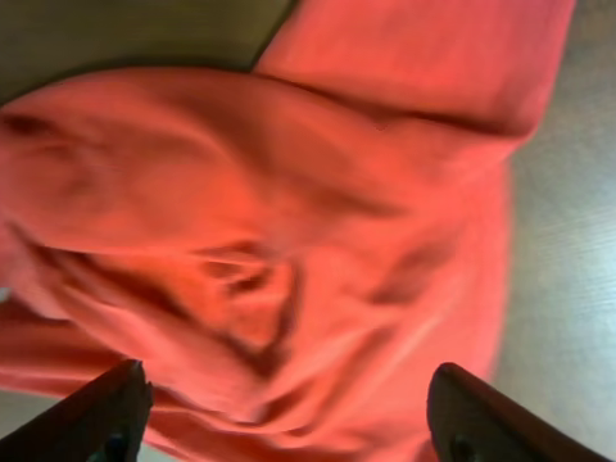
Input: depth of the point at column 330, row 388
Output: 25.1 cm
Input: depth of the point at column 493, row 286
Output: 21.6 cm
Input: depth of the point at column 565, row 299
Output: 21.0 cm
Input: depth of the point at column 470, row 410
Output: 7.6 cm
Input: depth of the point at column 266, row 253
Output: 22.6 cm
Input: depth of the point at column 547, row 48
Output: 17.4 cm
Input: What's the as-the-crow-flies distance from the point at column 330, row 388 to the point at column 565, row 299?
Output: 13.5 cm
